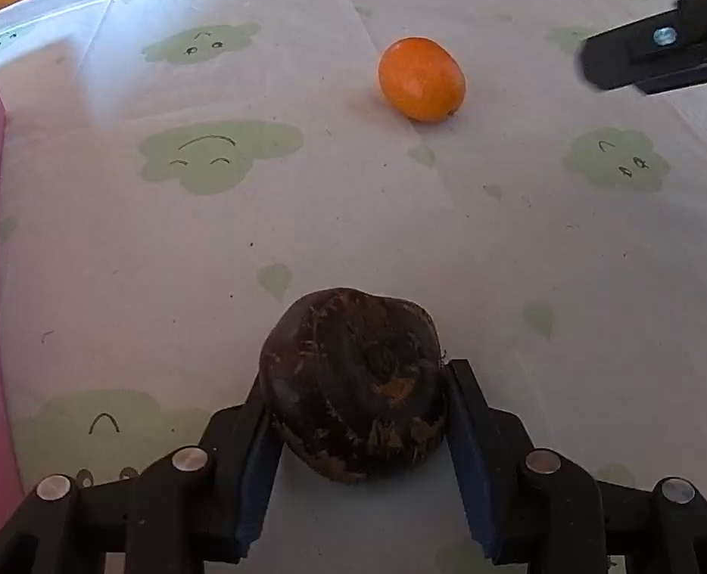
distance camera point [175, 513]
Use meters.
0.064

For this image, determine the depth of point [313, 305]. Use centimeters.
10.4

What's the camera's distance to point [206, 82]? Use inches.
8.0

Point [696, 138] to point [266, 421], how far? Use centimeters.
25.6

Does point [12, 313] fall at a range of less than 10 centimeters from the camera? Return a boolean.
false

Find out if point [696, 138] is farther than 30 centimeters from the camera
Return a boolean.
false

